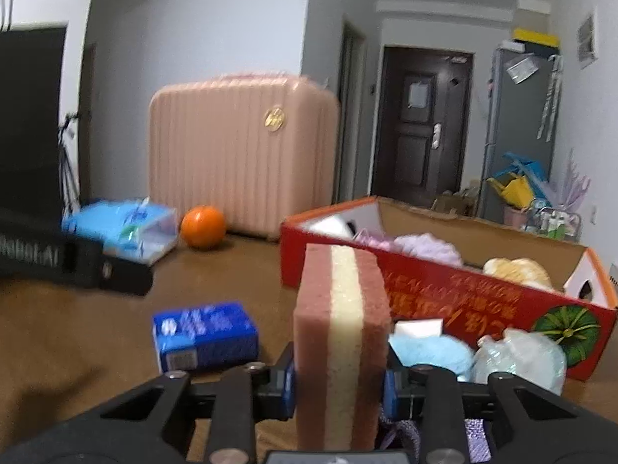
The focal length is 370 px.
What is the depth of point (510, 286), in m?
0.267
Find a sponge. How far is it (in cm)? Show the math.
Position in the image: (341, 342)
Edges: (294, 348), (386, 348)
Apparent size = 386 - 294 = 92 px
Real size ≈ 2.7 cm
Distance = focal length · real size / apparent size = 370 · 2.7 / 92 = 10.9 cm
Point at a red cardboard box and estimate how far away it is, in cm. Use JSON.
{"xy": [462, 298], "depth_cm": 29.1}
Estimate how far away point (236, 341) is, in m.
0.247
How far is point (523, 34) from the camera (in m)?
2.363
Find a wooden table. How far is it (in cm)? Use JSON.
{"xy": [66, 352], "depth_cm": 23.2}
